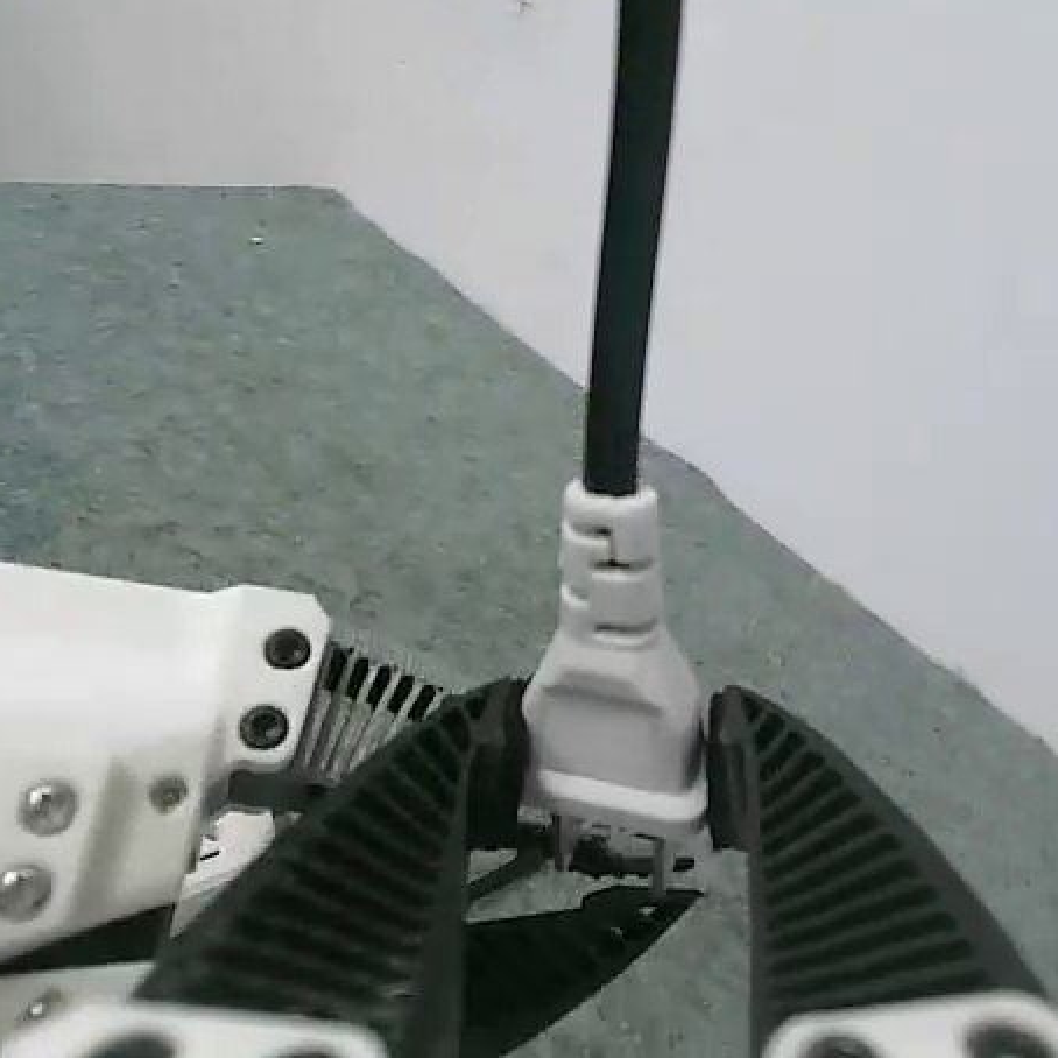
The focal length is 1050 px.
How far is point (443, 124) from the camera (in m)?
0.70
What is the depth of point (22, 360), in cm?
47.7
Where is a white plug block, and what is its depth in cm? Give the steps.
Pixel: (614, 702)
Endpoints: (542, 664), (687, 660)
Size in pixels = √((687 − 542)² + (664 − 660)²) = 145 px
Real size ≈ 1.6 cm
Depth = focal length × real size ÷ size in pixels = 1050 × 1.6 ÷ 145 = 11.6 cm
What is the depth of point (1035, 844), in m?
0.46
